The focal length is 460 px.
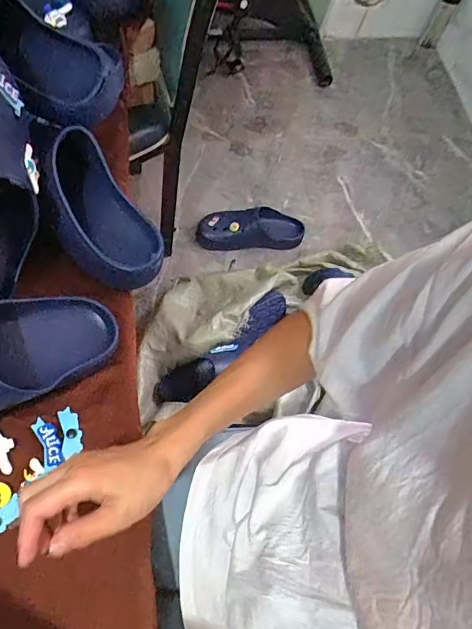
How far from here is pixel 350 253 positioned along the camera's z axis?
4.602ft

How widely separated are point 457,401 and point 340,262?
1.11m

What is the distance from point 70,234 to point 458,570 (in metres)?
0.47

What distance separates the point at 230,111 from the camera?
181.0 centimetres

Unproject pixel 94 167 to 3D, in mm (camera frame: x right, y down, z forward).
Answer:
(-171, -166, 537)

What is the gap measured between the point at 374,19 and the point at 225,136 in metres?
0.76

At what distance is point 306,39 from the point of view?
6.395ft

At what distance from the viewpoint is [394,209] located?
5.433 ft

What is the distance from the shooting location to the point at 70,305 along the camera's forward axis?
0.49m

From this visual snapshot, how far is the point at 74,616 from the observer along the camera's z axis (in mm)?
381

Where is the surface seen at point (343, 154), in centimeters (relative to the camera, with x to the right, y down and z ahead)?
(32.5, -51.3, 172.1)

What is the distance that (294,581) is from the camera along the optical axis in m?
0.45

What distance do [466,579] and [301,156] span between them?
158.8 cm

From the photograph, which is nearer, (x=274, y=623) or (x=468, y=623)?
(x=468, y=623)

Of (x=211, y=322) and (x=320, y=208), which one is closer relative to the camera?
(x=211, y=322)

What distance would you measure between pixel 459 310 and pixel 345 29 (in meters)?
2.01

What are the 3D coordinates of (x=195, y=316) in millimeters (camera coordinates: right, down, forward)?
(-120, 15, 1214)

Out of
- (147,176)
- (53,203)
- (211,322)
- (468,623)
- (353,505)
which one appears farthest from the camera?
(147,176)

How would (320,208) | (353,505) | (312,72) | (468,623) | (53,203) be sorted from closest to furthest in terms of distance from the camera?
(468,623) < (353,505) < (53,203) < (320,208) < (312,72)

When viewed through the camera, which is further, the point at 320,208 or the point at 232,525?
the point at 320,208

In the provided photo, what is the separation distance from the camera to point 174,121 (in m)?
1.07

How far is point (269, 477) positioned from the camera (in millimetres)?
546

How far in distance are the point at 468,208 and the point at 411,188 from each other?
0.620ft
